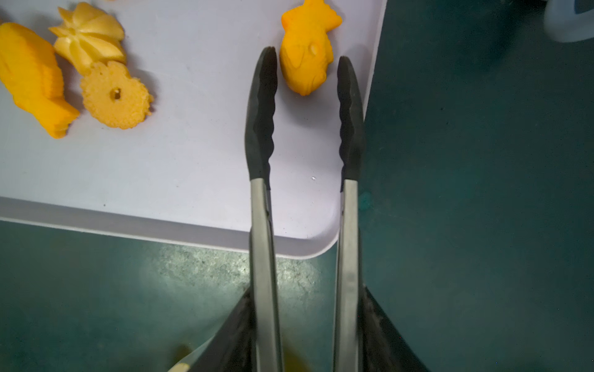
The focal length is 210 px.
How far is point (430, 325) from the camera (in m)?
0.198
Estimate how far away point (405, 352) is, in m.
0.062
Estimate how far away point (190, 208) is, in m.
0.170
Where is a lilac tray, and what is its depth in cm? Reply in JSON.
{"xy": [192, 167], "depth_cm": 16.5}
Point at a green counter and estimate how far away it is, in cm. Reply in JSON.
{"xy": [482, 192], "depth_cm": 18.0}
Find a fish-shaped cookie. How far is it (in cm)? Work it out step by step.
Pixel: (305, 55)
Edge pixels: (281, 46), (332, 48)
Size in the image = sqrt((332 - 281)**2 + (48 - 46)**2) = 51 px
True size ~ 3.5 cm
Distance from the camera = focal length * true size / size in the image = 210 * 3.5 / 51 = 14.4 cm
